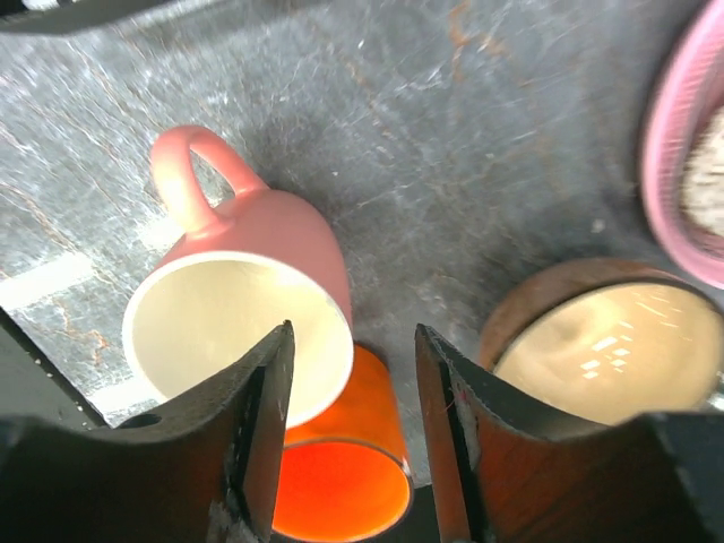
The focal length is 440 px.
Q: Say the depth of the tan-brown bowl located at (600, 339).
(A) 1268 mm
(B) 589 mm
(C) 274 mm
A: (C) 274 mm
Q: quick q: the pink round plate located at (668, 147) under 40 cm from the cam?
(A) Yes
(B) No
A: (A) Yes
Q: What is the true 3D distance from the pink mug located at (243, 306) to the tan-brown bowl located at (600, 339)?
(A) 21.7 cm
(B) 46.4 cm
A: (A) 21.7 cm
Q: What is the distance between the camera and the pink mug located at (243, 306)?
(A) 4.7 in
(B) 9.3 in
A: (B) 9.3 in
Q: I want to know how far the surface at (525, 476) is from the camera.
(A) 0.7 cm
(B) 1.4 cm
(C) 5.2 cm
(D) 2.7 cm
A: (C) 5.2 cm
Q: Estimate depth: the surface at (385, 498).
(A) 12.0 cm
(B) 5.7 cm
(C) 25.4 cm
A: (C) 25.4 cm
